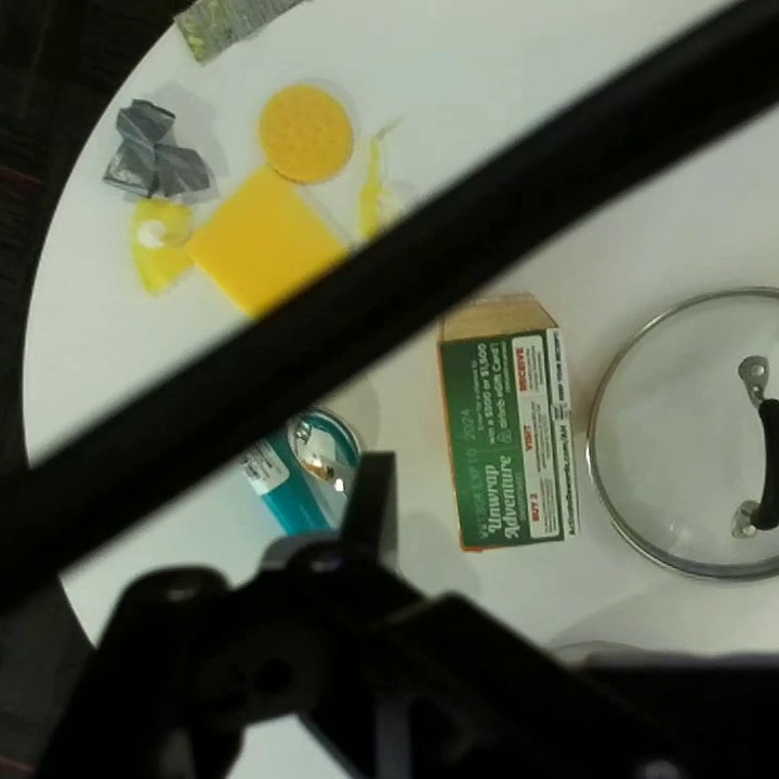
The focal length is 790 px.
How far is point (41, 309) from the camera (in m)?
0.434
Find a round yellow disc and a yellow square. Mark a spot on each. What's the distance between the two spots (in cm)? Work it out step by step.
Round yellow disc: at (306, 133), depth ≈ 40.6 cm
Yellow square: at (267, 240), depth ≈ 41.9 cm
Difference in the image plane ≈ 5.7 cm
Depth difference = 41.9 − 40.6 = 1.3 cm
Total distance = √(difference in the image plane² + depth difference²) = √(5.7² + 1.3²) = 5.8 cm
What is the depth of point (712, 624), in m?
0.473
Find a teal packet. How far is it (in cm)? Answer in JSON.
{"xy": [292, 504], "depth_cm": 42.9}
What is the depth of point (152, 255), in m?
0.417
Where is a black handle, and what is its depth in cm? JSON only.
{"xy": [775, 464], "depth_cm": 37.9}
